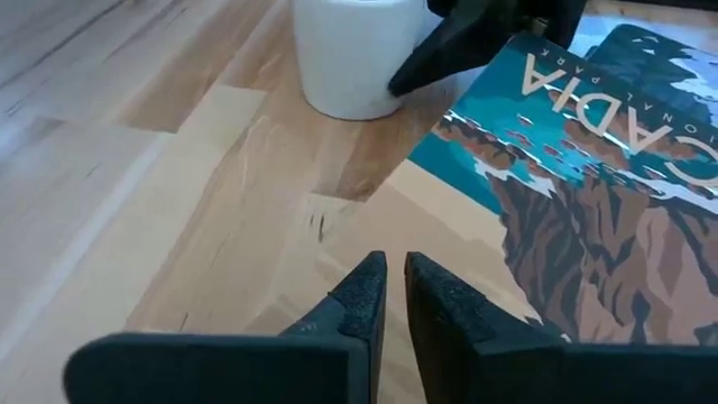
Q: Depth of the spot at column 353, row 182 from the viewer in centimeters?
A: The depth is 20.1 cm.
Q: how far the spot at column 86, row 221 from the spot at column 140, row 273
In centimeters, please.
A: Straight line: 4.6 cm.
Q: How far is the spot at column 414, row 97 located from the spot at column 417, row 175 in centimeters?
A: Somewhere around 11.9 cm.
Q: For the spot at column 140, row 273 and the spot at column 389, row 156, whose distance to the camera is larger?
A: I think the spot at column 389, row 156.
Q: The spot at column 417, row 175 further away than the spot at column 414, row 97?
A: No
Q: Please determine how far apart the spot at column 389, row 156 and the spot at column 353, row 182 are. In centimeters, please.
A: Straight line: 2.9 cm.
Q: Is the spot at column 86, row 221 in excess of 10 cm from the lens?
A: Yes
